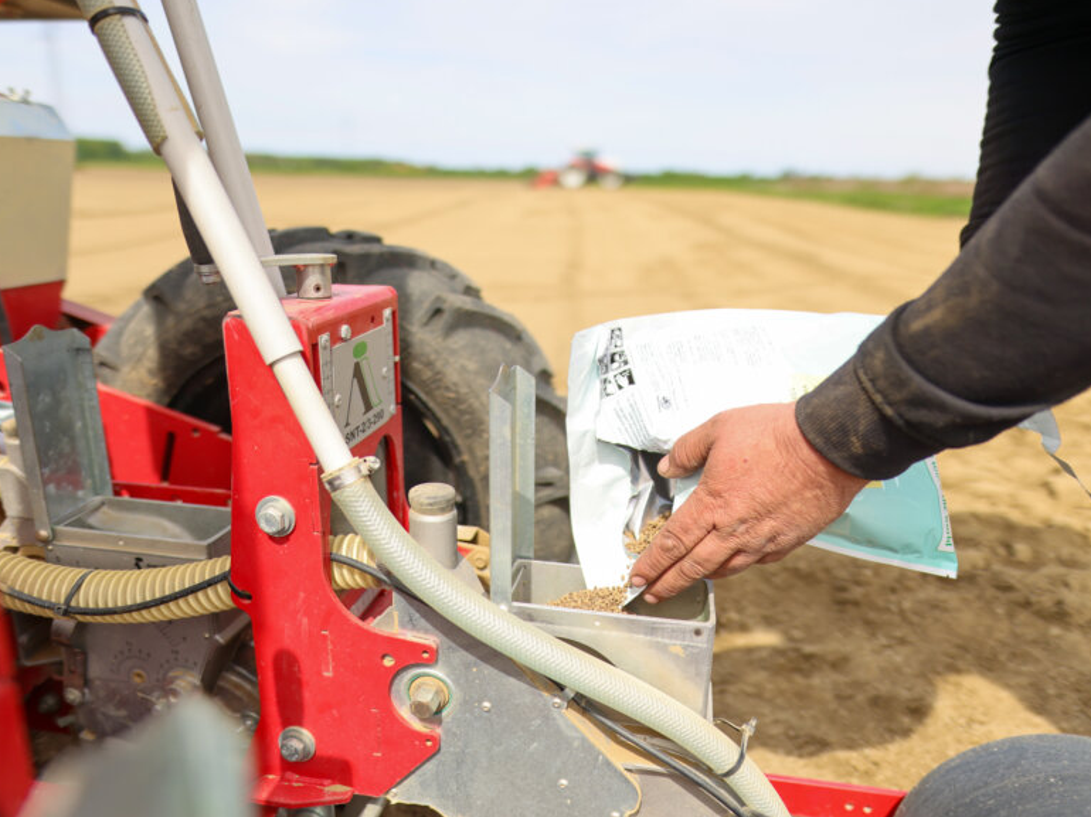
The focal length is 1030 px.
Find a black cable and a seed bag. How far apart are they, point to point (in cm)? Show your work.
Black cable: pixel (112, 609), depth ≈ 105.8 cm
Seed bag: pixel (689, 391), depth ≈ 104.2 cm
Gap in the image plane ≈ 63.0 cm
Depth gap = 105.8 - 104.2 = 1.6 cm
Total distance = √(gap in the image plane² + depth gap²) = √(63.0² + 1.6²) = 63.0 cm
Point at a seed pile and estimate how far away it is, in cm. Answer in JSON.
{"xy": [612, 591], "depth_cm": 105.5}
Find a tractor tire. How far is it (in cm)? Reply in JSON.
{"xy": [430, 367], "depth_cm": 137.4}
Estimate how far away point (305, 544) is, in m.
0.978
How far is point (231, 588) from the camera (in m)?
1.018
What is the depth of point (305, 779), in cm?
106.0
